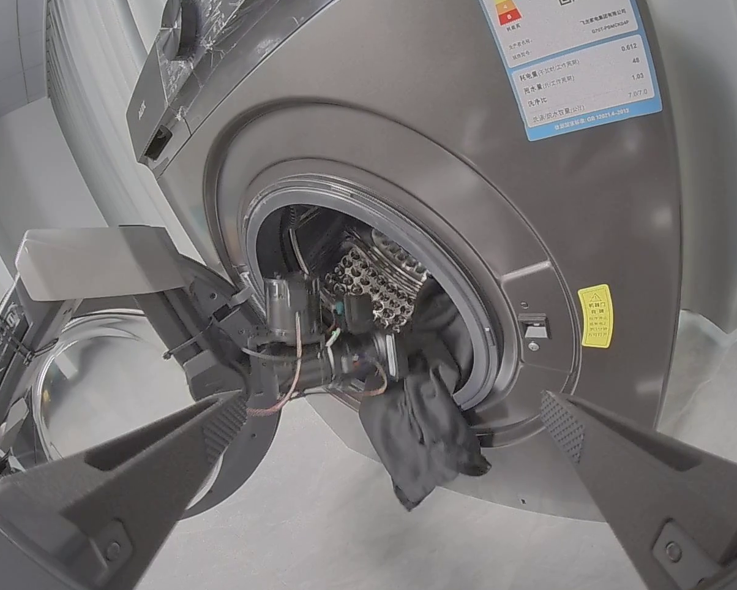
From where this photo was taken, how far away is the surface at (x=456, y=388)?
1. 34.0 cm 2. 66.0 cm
1
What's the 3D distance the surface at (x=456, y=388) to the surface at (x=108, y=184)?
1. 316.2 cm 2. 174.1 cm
1
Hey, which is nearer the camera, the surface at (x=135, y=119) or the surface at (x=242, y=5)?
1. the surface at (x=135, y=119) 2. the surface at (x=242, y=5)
2
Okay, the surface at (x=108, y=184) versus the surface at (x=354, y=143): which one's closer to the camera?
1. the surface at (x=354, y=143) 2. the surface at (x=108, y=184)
1
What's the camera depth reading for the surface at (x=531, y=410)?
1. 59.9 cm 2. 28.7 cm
2
